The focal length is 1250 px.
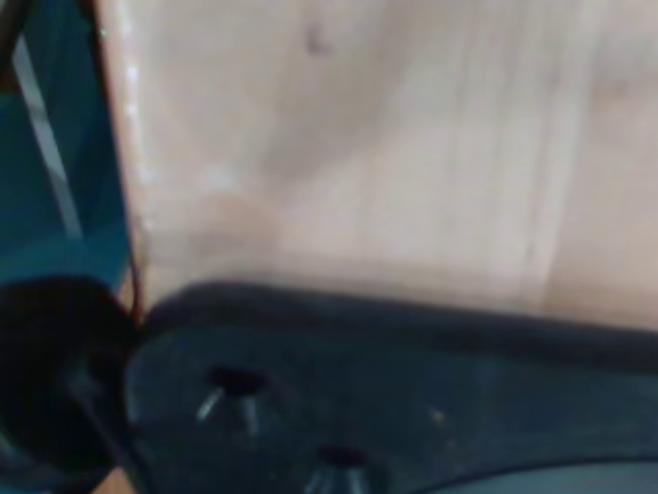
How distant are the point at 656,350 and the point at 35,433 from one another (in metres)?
0.067

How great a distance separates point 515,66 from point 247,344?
0.041 m

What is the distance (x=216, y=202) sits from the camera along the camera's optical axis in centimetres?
12.0

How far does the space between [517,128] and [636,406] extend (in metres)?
0.034

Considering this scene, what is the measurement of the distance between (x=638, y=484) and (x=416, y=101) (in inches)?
1.92

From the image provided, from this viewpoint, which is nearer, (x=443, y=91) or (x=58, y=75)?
(x=443, y=91)

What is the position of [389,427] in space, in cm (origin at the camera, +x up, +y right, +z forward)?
(-1.9, 0.6, 13.2)

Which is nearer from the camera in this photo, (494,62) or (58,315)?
(494,62)

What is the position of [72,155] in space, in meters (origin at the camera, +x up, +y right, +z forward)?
(0.068, -0.192, 0.959)

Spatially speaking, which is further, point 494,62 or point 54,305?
point 54,305

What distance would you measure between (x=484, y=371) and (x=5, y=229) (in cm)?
87.4

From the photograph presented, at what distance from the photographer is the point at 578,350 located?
12.3 centimetres

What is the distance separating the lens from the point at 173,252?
125 millimetres

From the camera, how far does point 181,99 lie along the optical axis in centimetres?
11.2

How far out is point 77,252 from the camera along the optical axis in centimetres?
94.6

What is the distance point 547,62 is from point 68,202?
877 millimetres

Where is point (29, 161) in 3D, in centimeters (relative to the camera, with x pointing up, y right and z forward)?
(6.6, -23.4, 100.1)

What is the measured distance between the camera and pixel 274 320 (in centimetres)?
12.5

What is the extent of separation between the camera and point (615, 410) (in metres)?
0.125

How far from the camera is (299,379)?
0.423 ft

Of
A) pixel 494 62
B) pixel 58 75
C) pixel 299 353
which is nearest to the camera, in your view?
pixel 494 62

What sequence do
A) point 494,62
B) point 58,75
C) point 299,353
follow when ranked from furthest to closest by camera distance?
point 58,75, point 299,353, point 494,62

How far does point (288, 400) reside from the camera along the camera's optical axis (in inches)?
5.19
